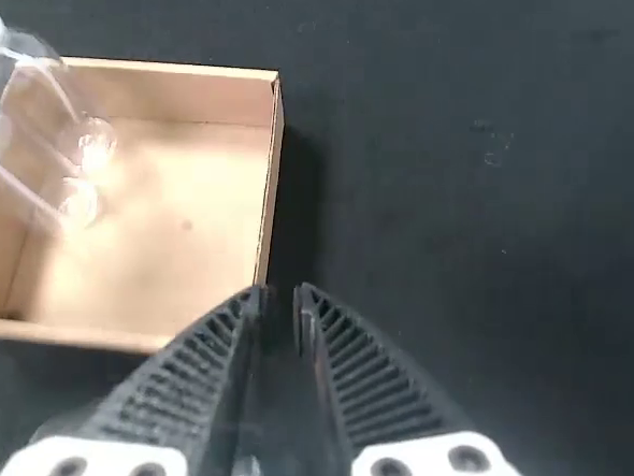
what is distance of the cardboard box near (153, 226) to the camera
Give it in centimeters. ~29.0 cm
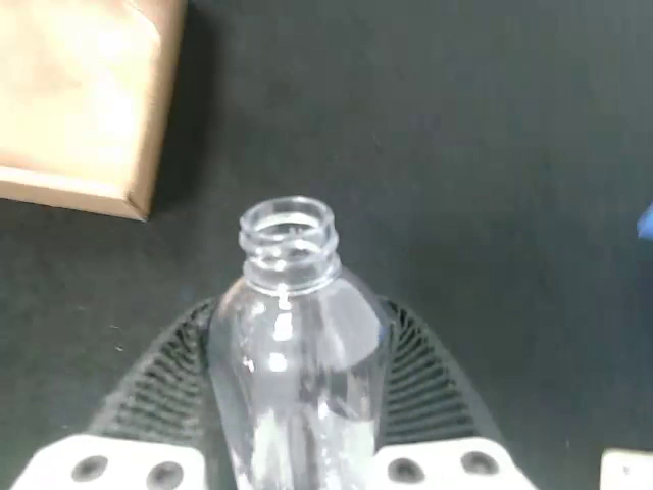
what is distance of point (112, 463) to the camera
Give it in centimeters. ~7.4 cm
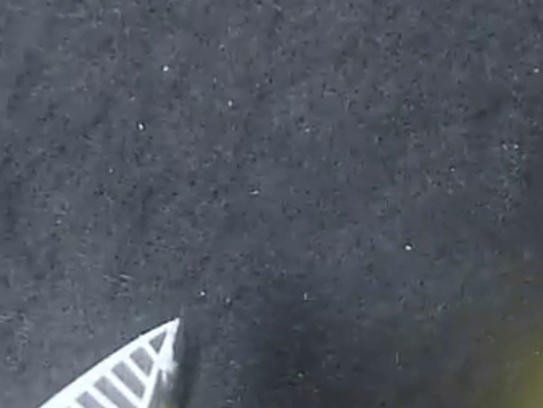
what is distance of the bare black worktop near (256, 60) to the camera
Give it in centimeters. ~15.4 cm
